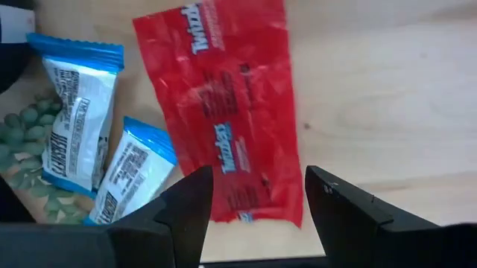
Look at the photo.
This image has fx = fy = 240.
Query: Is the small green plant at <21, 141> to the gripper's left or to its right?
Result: left
